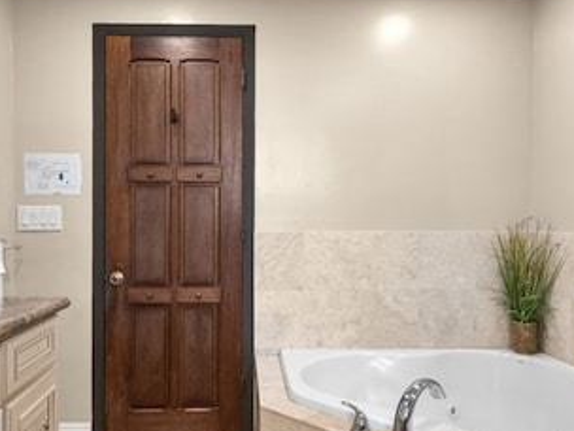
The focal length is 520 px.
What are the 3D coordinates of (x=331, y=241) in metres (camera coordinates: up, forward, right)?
(-0.13, 2.78, 0.23)

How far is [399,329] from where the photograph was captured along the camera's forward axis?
2800 mm

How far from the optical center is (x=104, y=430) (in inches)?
106

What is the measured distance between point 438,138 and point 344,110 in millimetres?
530

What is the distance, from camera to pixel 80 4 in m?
2.63

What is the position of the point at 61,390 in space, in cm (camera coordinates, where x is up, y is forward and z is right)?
(-90, 269, -117)

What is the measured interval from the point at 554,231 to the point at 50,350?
2.31 m

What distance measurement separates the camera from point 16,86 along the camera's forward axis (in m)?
2.62

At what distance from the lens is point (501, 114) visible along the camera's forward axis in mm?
2857

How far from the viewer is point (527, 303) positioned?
105 inches

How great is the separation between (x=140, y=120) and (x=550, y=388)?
233 centimetres

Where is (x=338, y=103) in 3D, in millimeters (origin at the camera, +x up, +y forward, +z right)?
(604, 2784, 270)

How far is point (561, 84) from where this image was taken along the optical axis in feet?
8.48

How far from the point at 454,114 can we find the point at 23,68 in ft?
7.48

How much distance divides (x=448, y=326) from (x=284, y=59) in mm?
1648

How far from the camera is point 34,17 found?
2.62 meters

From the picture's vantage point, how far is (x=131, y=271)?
2.70 meters

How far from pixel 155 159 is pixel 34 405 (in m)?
1.42
